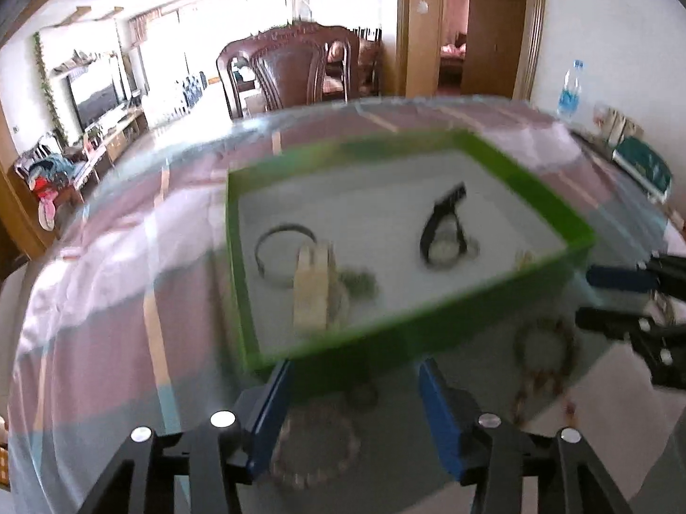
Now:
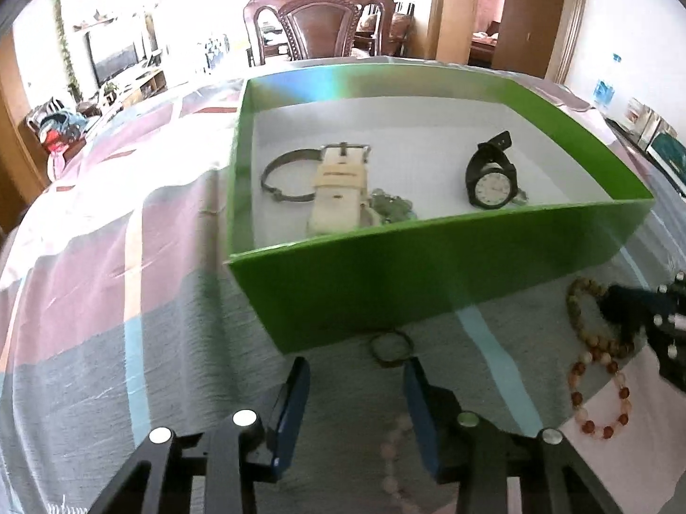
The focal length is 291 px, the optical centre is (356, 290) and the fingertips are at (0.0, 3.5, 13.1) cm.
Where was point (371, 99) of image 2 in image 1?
[339, 170]
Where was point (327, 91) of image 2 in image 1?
[300, 169]
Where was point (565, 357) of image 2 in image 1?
[509, 389]
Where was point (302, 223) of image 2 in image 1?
[288, 307]
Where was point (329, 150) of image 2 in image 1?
[302, 253]
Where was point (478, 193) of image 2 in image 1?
[432, 256]
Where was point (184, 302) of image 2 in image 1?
[207, 376]
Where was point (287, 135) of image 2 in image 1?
[269, 211]
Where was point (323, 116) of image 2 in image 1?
[298, 189]
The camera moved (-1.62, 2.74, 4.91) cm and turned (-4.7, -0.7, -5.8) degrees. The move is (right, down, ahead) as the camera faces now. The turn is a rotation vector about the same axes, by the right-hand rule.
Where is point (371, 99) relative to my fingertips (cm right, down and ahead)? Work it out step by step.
In image 1: (339, 170)
Lens distortion: too large to triangulate
Estimated depth ≈ 22.1 cm
Right of the camera ≈ 1.4 cm
Down from the camera ≈ -17.3 cm
Offset = (right, down, depth) - fingertips = (1.4, -17.3, 22.1) - (0.0, 3.5, 13.1) = (1.4, -20.8, 9.0) cm
Between the fingers? no
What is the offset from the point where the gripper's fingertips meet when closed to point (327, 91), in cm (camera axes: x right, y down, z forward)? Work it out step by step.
In image 1: (300, 169)
Lens distortion: too large to triangulate
Estimated depth ≈ 20.6 cm
Right of the camera ≈ -2.5 cm
Down from the camera ≈ -17.1 cm
Offset = (right, down, depth) - fingertips = (-2.5, -17.1, 20.6) - (0.0, 3.5, 13.1) = (-2.5, -20.6, 7.5) cm
Between the fingers? no
